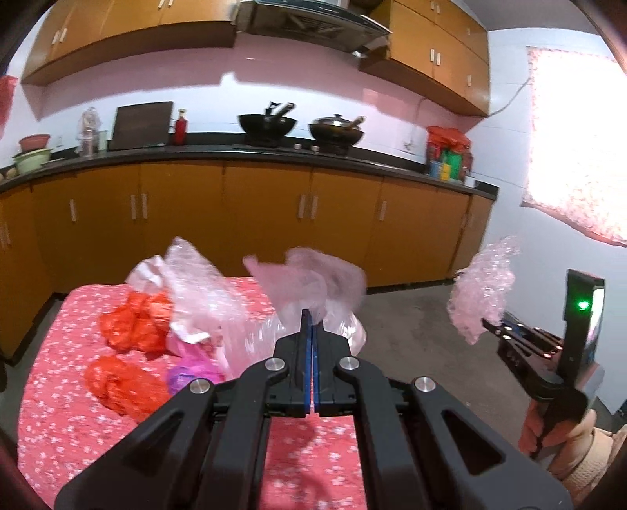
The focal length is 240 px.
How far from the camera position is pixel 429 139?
5.488ft

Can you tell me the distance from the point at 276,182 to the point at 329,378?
3.250 feet

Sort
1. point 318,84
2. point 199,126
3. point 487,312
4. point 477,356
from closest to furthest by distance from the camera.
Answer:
point 487,312
point 477,356
point 199,126
point 318,84

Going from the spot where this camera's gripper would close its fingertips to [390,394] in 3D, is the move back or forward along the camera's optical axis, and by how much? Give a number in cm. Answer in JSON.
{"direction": "back", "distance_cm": 6.9}

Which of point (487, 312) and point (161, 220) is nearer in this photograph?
point (487, 312)

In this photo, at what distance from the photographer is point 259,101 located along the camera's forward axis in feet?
4.15

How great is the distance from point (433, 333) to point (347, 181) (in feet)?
3.05

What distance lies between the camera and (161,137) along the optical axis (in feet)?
3.66

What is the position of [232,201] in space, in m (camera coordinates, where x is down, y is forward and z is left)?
(-0.226, 0.959, 0.339)

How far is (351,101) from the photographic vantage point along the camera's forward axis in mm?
1430

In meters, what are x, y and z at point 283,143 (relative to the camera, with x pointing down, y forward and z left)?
(-0.637, 1.277, 0.169)

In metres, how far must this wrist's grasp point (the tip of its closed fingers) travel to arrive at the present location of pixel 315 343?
0.03

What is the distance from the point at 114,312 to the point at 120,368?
12.6 cm

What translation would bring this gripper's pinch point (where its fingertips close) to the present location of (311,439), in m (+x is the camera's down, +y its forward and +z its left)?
(0.180, 0.091, 0.002)

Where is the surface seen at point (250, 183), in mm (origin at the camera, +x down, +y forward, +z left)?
(-297, 955, 262)

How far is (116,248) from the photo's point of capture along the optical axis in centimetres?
84.2

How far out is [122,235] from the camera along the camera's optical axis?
832mm

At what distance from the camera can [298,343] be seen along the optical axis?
0.09 meters

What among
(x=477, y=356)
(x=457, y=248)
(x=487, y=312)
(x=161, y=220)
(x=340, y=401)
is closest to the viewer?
(x=340, y=401)

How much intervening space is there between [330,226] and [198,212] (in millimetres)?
617

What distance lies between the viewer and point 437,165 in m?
1.64

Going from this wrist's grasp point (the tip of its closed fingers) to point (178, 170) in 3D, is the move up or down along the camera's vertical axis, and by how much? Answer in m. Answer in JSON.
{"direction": "up", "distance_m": 0.375}

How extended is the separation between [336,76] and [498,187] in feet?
4.89

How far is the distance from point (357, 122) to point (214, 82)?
0.94m

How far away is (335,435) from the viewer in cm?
23.0

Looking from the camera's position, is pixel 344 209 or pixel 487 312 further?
pixel 344 209

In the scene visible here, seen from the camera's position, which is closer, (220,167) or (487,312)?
(487,312)
